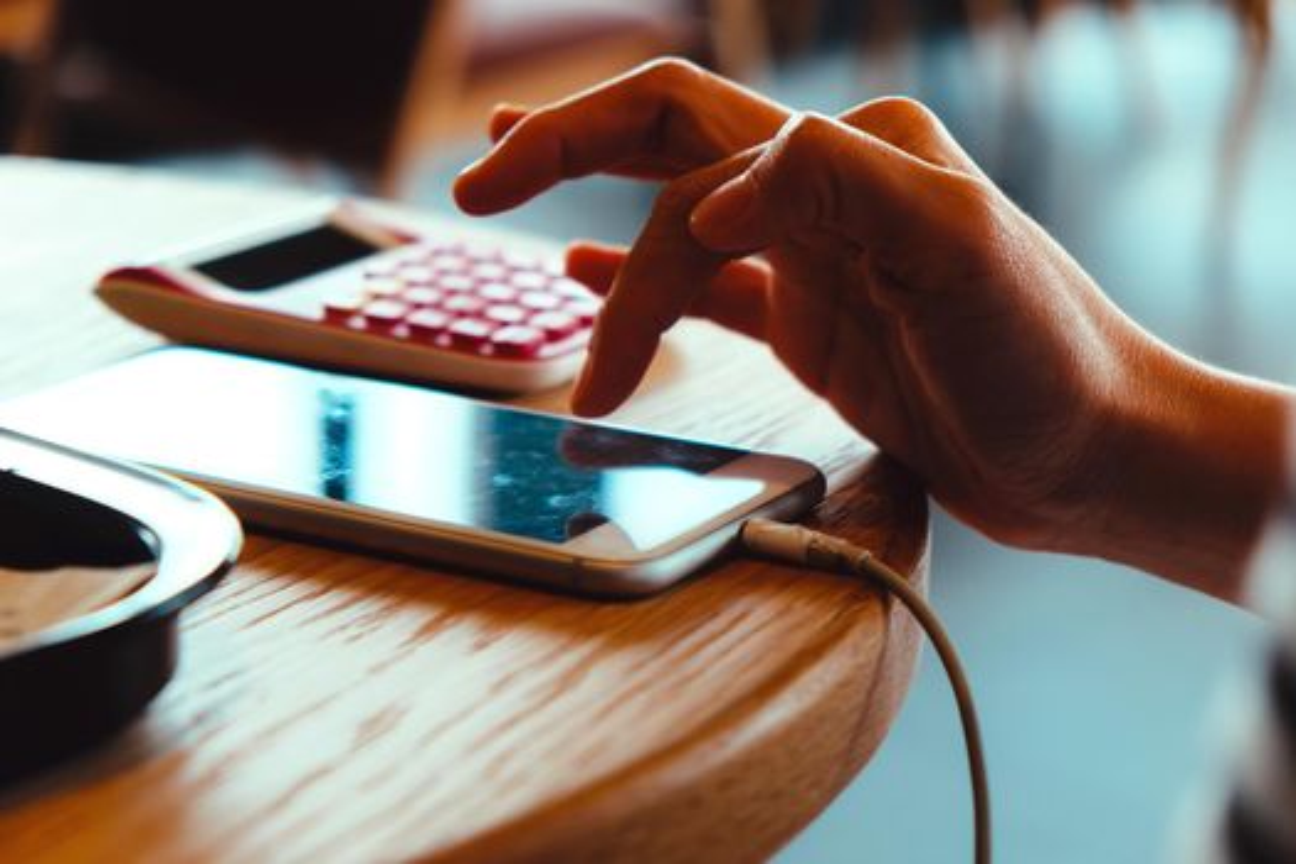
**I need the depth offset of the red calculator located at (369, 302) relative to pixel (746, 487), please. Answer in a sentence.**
Along the viewing axis, the red calculator located at (369, 302) lies beyond pixel (746, 487) by 10.3 cm.

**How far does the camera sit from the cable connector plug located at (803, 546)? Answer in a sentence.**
The picture puts the cable connector plug located at (803, 546) at a depth of 62.6 cm.

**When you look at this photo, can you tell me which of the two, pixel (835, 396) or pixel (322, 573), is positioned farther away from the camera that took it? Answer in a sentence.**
In this photo, of pixel (835, 396) and pixel (322, 573), the more distant one is pixel (835, 396).

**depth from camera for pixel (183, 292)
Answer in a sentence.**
Pixel (183, 292) sits 74.7 cm from the camera.

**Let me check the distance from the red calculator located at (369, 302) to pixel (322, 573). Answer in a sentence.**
As the crow flies, the red calculator located at (369, 302) to pixel (322, 573) is 14.3 cm.

